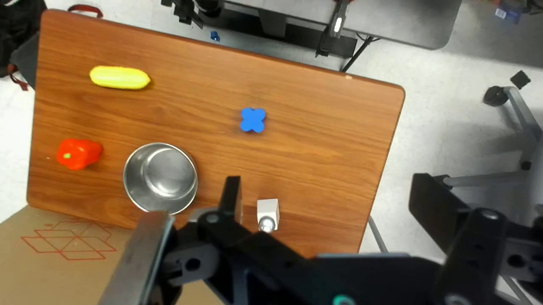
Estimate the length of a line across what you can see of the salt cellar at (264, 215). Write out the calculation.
Real size ~ 3.6 cm
Edges: (256, 215), (279, 215)
Size in pixels = 279 - 256 = 23 px
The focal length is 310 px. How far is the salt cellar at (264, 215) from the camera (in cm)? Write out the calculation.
Distance = focal length * real size / size in pixels = 310 * 3.6 / 23 = 48.5 cm
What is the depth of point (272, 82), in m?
0.499
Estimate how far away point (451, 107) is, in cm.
123.6
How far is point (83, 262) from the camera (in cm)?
50.9
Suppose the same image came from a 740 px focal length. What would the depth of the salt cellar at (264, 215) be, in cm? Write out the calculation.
Distance = focal length * real size / size in pixels = 740 * 3.6 / 23 = 115.8 cm
